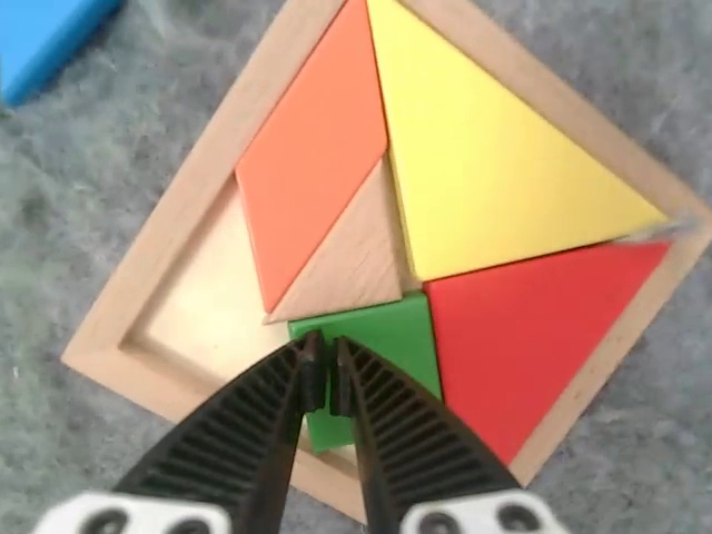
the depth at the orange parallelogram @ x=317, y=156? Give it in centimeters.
11.6 centimeters.
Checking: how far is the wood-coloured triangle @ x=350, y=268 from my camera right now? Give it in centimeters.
12.4 centimeters.
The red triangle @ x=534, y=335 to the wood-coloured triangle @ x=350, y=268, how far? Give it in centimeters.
5.1 centimeters.
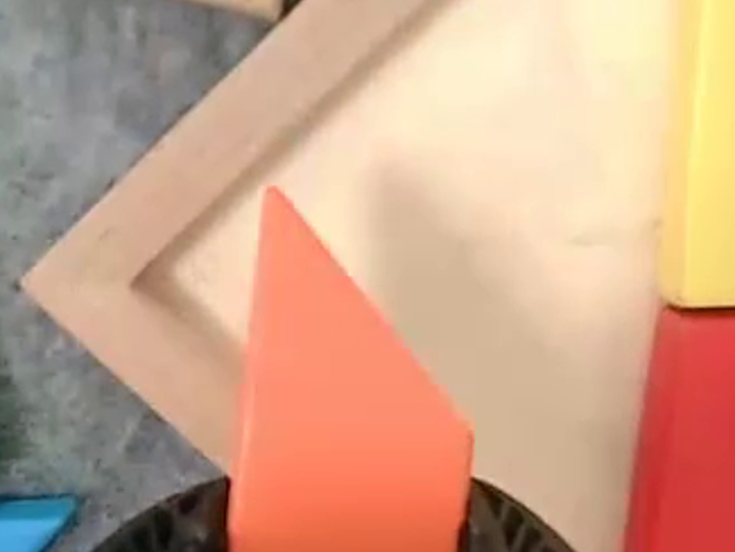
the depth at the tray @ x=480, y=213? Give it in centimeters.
14.4 centimeters.
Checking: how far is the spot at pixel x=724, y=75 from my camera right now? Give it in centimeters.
13.7 centimeters.
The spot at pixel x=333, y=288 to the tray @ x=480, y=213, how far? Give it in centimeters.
4.1 centimeters.
